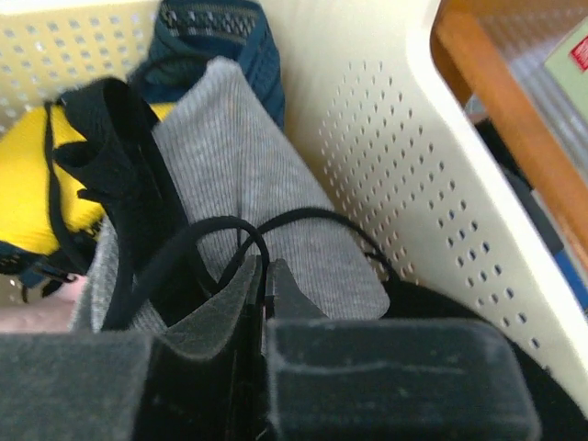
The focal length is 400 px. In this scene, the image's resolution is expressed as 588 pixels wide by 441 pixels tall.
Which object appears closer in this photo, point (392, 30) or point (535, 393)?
point (535, 393)

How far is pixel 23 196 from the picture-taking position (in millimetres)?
155

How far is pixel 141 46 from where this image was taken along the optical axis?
23.0 centimetres

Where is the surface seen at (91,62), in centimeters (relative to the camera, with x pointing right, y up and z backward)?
(-11.9, 9.2, -22.8)

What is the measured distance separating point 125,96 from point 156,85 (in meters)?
0.10

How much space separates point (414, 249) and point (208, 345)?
166 millimetres

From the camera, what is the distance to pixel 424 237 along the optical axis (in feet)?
0.68

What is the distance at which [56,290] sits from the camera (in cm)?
18.4

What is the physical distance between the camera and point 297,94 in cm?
25.8

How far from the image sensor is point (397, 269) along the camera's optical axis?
0.23 m

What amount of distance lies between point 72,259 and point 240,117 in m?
0.09

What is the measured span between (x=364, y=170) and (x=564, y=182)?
10.0 centimetres

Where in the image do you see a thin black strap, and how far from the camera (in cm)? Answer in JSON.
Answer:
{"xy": [189, 241], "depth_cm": 13.1}

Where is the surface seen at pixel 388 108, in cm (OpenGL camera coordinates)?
(4.8, 5.7, -20.5)

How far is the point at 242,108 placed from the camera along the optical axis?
0.17 m

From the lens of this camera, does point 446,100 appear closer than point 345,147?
Yes

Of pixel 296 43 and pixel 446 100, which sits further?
pixel 296 43

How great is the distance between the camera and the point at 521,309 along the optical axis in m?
0.16
